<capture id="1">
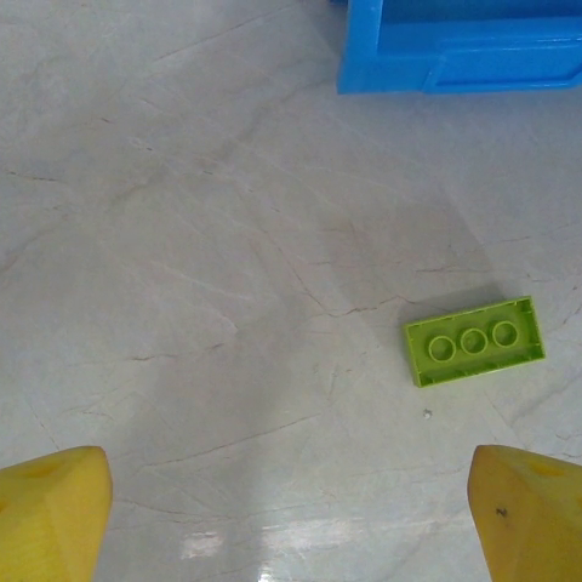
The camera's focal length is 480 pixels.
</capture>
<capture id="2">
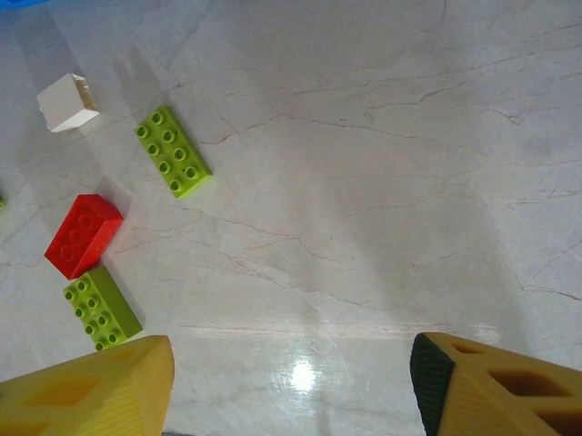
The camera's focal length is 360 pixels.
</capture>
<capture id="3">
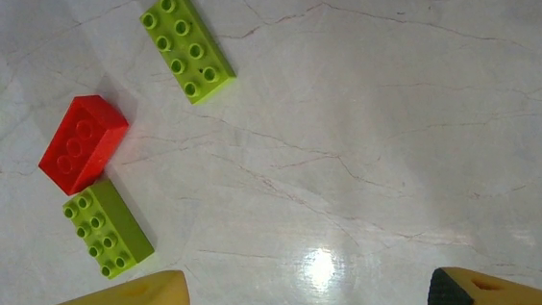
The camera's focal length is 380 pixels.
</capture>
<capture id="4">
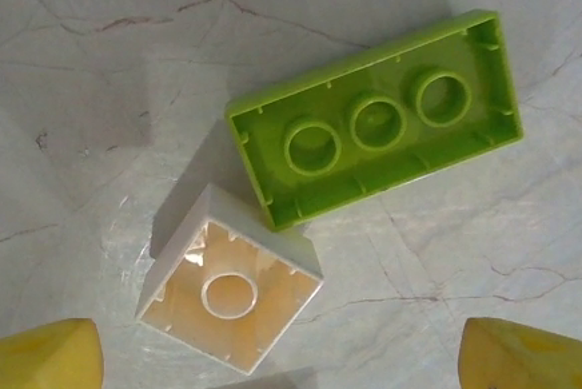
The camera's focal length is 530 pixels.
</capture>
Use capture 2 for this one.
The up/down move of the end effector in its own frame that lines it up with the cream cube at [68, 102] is 3.3 cm up.
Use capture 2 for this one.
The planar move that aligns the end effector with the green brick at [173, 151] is 8.5 cm left and 0.2 cm up.
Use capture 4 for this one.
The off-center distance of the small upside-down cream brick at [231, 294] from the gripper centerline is 1.1 cm left.
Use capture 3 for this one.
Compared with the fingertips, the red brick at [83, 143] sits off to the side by 14.7 cm left.
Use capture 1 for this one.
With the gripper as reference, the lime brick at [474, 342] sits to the right.
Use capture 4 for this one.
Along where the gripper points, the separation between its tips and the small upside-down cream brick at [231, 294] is 2.6 cm.
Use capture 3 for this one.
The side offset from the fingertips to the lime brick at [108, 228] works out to 13.6 cm left.
